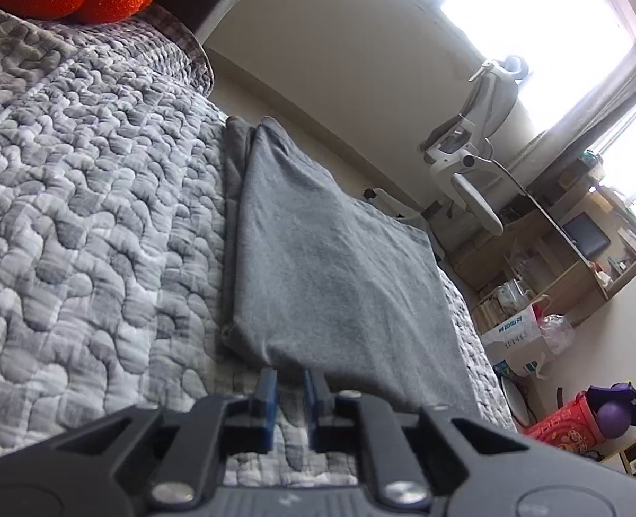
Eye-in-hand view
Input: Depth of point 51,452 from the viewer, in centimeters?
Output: Approximately 5.6 cm.
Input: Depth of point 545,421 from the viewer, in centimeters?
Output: Approximately 146.2 cm.
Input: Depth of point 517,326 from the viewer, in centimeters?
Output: Approximately 175.0 cm.
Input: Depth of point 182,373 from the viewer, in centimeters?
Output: Approximately 17.0 cm.
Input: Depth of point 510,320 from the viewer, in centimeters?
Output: Approximately 181.3 cm.
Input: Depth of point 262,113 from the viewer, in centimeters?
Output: Approximately 194.2 cm.
